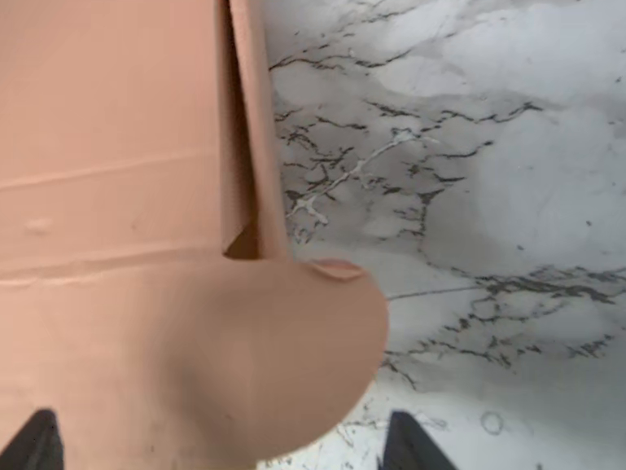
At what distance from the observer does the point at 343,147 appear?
0.596 ft

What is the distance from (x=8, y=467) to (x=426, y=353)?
123mm

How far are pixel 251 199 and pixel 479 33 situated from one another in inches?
3.67

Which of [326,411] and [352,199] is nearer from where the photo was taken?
[326,411]

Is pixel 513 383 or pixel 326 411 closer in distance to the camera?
pixel 326 411

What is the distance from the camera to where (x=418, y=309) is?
0.582ft

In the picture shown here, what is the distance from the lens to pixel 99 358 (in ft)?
0.401

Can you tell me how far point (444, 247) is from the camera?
177 millimetres

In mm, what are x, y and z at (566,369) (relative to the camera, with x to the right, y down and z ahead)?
(67, 32, 173)

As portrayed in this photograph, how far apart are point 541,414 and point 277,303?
0.301ft

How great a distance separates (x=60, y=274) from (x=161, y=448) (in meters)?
0.044

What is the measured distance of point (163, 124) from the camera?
0.134m

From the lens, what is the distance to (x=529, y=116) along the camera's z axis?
0.176 meters

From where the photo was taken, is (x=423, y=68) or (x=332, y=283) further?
(x=423, y=68)

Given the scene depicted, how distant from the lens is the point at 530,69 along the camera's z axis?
0.577ft

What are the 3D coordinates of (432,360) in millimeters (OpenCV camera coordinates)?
(33, 32, 177)

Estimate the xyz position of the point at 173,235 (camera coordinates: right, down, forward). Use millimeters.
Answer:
(-34, 0, 128)

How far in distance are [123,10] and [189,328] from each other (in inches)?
3.38

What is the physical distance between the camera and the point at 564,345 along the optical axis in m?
0.173

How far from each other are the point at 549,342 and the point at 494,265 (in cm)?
2.3

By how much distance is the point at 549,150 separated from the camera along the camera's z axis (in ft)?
0.573
